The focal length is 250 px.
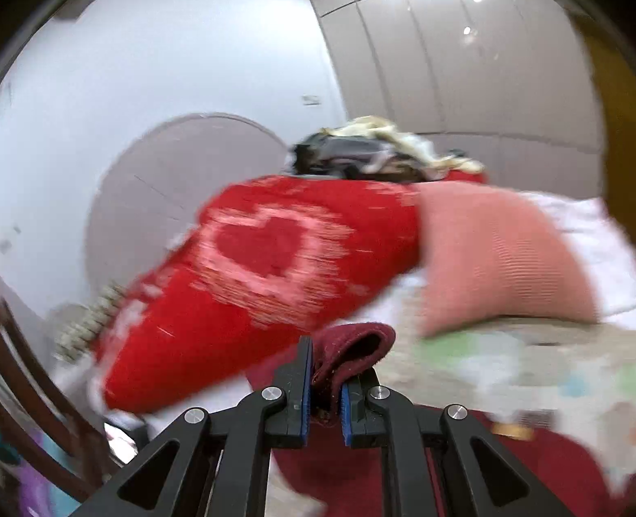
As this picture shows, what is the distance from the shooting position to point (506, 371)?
0.29m

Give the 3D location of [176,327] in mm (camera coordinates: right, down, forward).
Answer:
(-253, 117, 384)

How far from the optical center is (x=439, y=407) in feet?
0.95

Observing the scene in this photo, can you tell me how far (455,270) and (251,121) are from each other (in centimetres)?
145.6

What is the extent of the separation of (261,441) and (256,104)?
5.902 ft

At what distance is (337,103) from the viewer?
1.91 m

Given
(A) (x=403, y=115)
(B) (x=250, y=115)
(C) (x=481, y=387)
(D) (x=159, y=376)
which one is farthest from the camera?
(A) (x=403, y=115)

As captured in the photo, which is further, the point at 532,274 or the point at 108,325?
the point at 108,325

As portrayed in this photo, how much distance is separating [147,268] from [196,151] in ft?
2.19

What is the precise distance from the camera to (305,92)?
166.5cm

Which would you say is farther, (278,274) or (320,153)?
(320,153)

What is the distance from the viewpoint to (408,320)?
45.4cm

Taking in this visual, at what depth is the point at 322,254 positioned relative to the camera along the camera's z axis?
0.51 m

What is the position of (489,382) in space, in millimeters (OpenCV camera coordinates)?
(270, 187, 287)

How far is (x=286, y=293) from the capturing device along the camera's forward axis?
451mm

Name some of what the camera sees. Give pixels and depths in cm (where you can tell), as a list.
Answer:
- pink heart (272, 252): 50.1 cm
- dark red small garment (349, 350)
- patterned table cover (520, 366): 27.9 cm
- wooden chair (28, 382)

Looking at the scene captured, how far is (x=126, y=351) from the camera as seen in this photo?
0.36 m

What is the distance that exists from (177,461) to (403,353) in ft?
1.37
